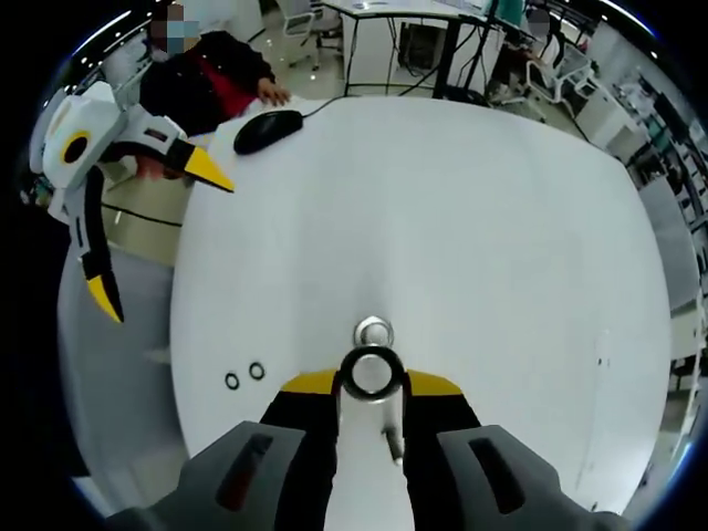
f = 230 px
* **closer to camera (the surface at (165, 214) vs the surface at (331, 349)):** the surface at (331, 349)
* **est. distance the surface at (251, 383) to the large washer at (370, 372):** 123 millimetres
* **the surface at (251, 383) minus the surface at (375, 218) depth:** -51 millimetres
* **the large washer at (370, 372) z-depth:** 207 millimetres
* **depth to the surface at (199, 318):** 222 millimetres
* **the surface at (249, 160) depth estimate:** 284 millimetres
